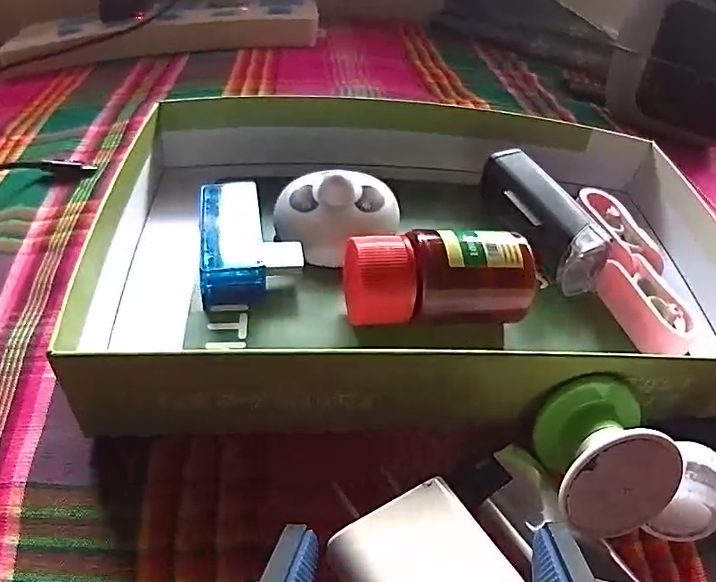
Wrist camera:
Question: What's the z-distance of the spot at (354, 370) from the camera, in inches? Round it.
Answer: The depth is 5 inches.

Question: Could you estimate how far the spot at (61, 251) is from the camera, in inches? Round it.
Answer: Depth: 8 inches.

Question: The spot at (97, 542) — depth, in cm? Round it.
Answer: Around 12 centimetres.

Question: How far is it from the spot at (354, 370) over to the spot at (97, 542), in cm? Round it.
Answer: Roughly 8 centimetres in a straight line.

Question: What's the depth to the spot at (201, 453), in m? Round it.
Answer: Around 0.14 metres.

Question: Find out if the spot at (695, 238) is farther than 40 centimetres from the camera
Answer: no

